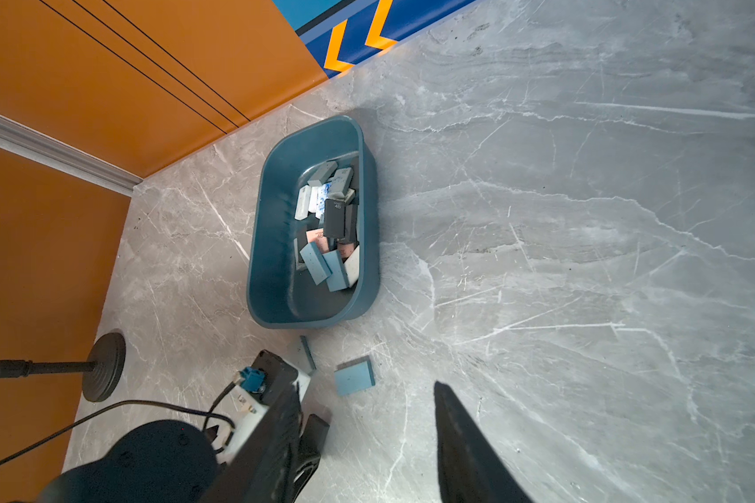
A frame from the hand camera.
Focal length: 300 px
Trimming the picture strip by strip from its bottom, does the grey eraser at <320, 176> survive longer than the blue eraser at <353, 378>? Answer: Yes
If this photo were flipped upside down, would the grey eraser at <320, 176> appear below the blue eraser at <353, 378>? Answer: Yes
